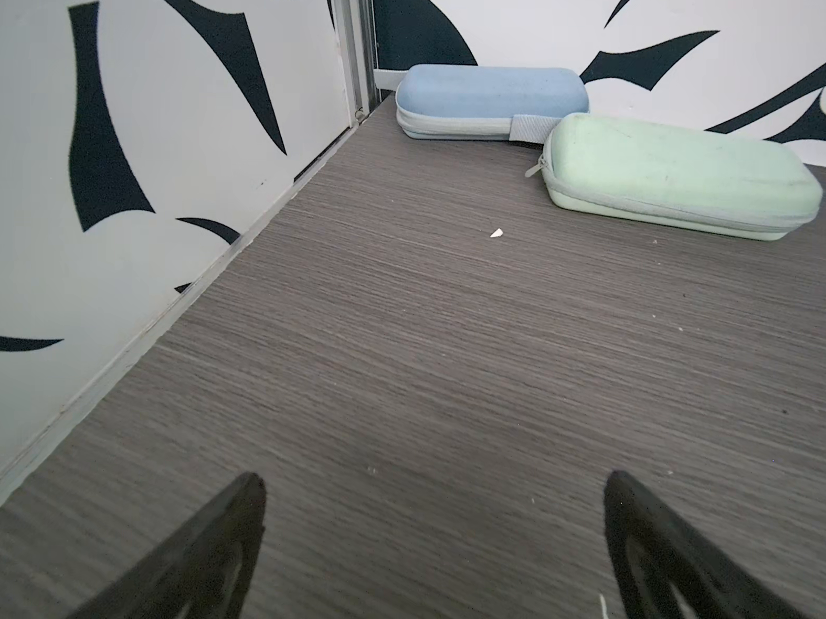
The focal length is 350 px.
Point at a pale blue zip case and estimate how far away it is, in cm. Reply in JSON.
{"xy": [491, 99], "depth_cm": 30.9}
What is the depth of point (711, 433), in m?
0.165
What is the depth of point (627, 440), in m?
0.163
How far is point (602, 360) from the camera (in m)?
0.189
